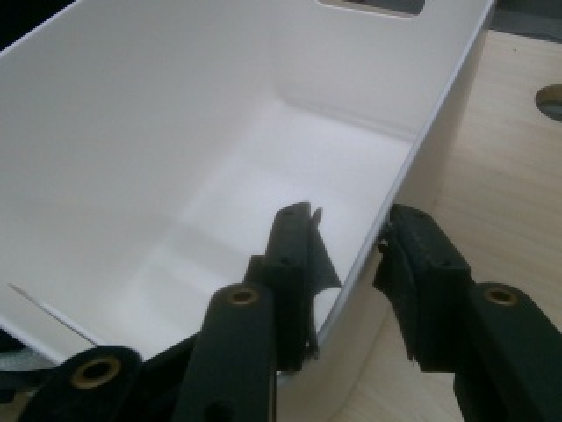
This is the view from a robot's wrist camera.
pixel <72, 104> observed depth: 21.6 centimeters.
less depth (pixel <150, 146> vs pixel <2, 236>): Pixel <2, 236>.
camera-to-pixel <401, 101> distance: 27.8 centimeters.
